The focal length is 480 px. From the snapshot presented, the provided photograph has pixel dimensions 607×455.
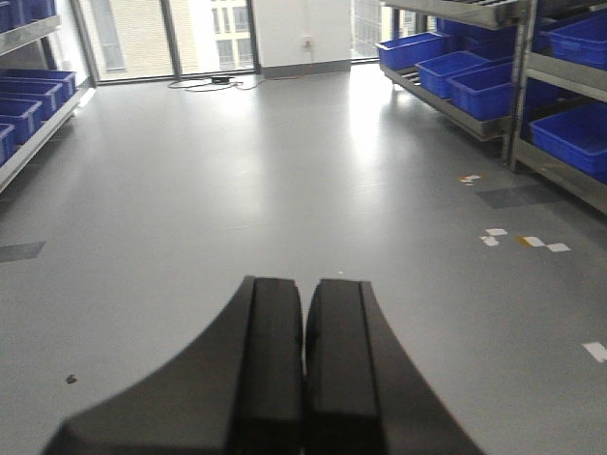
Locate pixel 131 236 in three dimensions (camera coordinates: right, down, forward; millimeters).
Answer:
(-700, 35, 1954)

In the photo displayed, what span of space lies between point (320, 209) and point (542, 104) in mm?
1221

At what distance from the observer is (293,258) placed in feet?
5.79

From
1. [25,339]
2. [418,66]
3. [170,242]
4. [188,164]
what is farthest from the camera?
[418,66]

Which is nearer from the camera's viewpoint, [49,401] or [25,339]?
[49,401]

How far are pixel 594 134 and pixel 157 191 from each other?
207.3 centimetres

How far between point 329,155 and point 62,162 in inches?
61.18

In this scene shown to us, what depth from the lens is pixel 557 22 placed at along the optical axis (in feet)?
6.85

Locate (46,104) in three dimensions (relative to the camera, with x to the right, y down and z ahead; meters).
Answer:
(-1.511, -0.724, 2.786)

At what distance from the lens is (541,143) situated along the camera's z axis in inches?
85.42

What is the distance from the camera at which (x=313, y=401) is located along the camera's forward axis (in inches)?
3.38

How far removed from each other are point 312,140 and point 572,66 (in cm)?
138.4

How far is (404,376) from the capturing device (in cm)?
9.3

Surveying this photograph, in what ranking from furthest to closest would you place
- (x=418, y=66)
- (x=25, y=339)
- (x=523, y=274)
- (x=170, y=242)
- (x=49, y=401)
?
1. (x=418, y=66)
2. (x=170, y=242)
3. (x=523, y=274)
4. (x=25, y=339)
5. (x=49, y=401)

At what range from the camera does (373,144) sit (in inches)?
107.79

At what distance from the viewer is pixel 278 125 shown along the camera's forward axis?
3.16 metres

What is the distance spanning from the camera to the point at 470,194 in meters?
2.14

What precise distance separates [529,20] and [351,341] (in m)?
2.44

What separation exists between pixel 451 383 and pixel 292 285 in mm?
1243

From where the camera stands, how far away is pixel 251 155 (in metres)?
2.70

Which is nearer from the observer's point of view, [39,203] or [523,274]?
[523,274]

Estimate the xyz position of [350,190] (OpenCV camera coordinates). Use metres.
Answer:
(0.220, -0.172, 2.226)

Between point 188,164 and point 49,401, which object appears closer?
point 49,401
